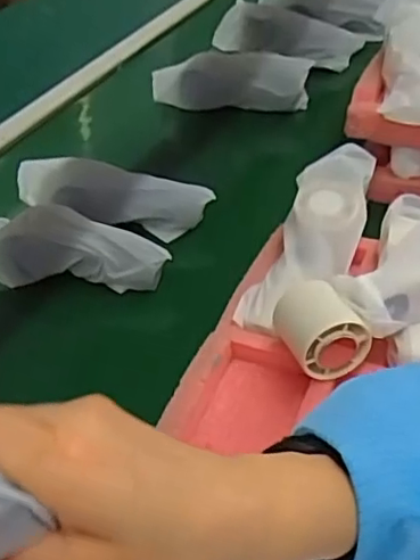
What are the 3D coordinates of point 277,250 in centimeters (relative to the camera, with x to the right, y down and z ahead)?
(5.9, -2.4, 62.0)

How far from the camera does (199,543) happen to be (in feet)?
0.80

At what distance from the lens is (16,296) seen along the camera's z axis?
0.64 m

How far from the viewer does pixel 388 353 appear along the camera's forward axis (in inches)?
20.33

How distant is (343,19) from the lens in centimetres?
101.7

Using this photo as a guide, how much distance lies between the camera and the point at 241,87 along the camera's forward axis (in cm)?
88.5

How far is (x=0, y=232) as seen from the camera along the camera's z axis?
62.8cm

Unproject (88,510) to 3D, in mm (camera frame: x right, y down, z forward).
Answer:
(-43, 82, 230)

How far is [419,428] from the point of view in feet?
1.12

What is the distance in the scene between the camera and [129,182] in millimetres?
685

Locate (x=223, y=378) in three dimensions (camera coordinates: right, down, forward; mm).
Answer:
(11, 77, 528)

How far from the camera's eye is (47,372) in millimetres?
637

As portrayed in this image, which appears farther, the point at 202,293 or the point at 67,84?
the point at 67,84

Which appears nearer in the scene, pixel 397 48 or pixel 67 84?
pixel 397 48

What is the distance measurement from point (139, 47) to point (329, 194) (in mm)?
540

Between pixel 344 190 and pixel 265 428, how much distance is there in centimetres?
22.5

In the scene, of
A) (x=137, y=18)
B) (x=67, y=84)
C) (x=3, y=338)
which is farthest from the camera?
(x=137, y=18)

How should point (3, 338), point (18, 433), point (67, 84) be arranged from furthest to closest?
point (67, 84) > point (3, 338) > point (18, 433)

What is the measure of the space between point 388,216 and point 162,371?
0.810 ft

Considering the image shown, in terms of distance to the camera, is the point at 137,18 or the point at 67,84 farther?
the point at 137,18

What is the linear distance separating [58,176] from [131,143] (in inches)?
10.01

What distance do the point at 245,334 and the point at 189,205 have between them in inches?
7.61

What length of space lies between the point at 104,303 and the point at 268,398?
0.690 feet
